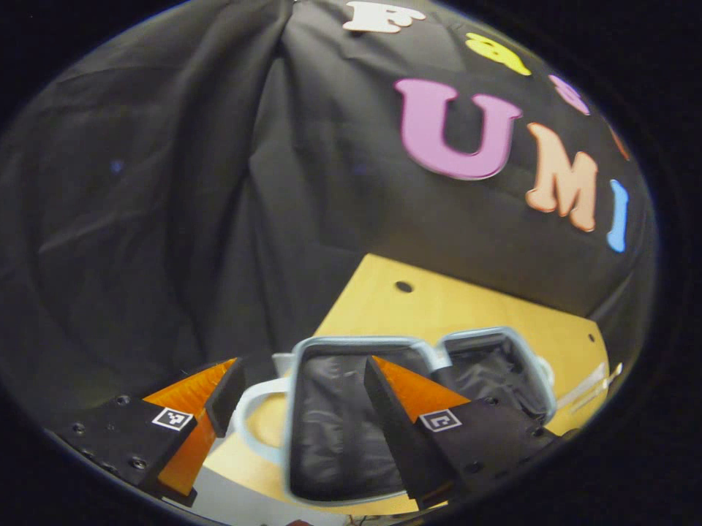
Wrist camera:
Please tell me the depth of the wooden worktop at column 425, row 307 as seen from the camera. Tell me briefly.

Depth: 55.2 centimetres.

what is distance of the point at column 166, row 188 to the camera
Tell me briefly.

It's about 37.0 centimetres away.

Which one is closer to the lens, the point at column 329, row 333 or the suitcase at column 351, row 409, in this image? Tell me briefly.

The suitcase at column 351, row 409 is in front.

